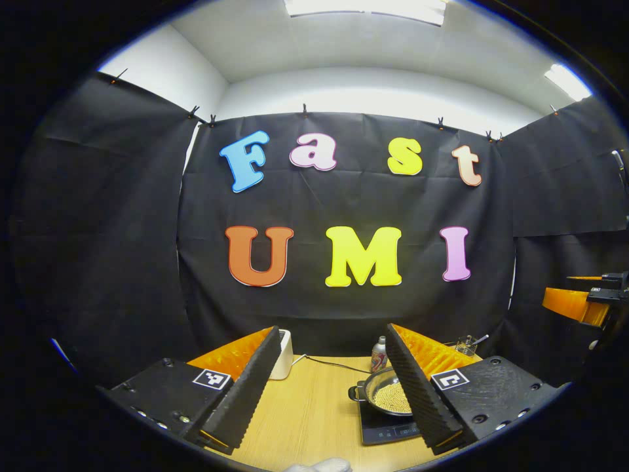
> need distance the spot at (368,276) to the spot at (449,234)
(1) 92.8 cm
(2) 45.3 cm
(2)
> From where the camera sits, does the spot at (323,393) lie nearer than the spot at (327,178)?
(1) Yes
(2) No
(1)
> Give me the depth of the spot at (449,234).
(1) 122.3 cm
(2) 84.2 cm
(2)
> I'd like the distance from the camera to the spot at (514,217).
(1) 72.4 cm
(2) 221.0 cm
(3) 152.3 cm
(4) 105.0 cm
(1)
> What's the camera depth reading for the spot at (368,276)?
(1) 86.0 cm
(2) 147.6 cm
(1)
